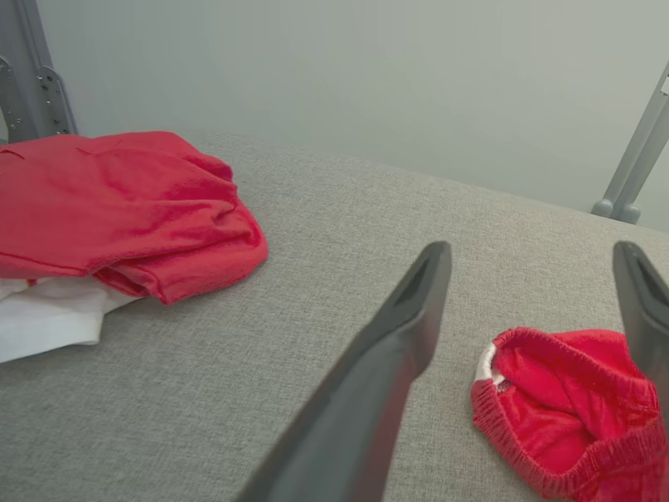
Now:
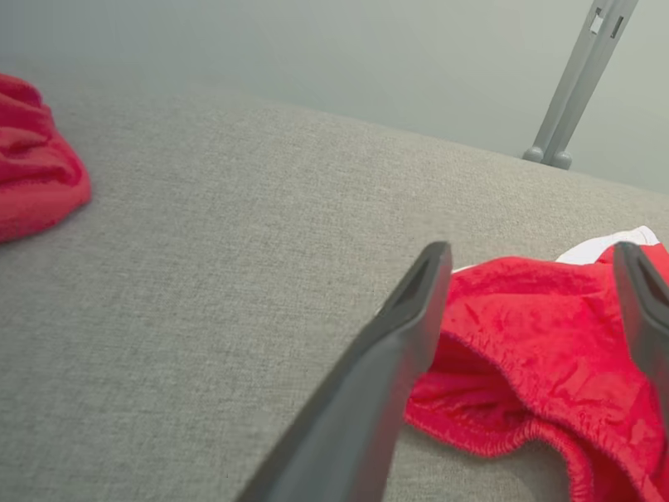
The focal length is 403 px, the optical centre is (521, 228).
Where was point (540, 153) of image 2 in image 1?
[609, 205]
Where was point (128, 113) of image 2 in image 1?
[285, 181]
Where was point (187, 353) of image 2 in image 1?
hidden
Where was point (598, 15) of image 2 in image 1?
out of view
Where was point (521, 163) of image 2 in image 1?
[601, 220]
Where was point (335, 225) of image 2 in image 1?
[453, 282]
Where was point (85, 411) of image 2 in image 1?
[280, 437]
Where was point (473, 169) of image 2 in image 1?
[561, 229]
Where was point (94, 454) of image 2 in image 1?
hidden
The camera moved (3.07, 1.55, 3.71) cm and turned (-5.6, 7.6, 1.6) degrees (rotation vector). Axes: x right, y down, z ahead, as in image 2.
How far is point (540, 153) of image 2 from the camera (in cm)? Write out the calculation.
Match in image 1: (609, 205)
Lens distortion: small
With the camera's turn undone = (609, 205) rotated by (5.6, -7.6, -1.6) degrees = (554, 164)
Shift in x = 554 - 540 = 14 px
Pixels from centre = 554 - 521 = 33 px
Depth = (focal length * move right - pixels from centre * move ahead) / shift = (403 * 3.07 - 33 * 3.71) / 14 = (1237.21 - 122.43) / 14 = 1114.78 / 14 = 79.6 cm
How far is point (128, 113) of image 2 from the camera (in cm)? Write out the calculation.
Match in image 1: (285, 181)
Lens distortion: too large to triangulate
Estimated depth ≈ 28.1 cm
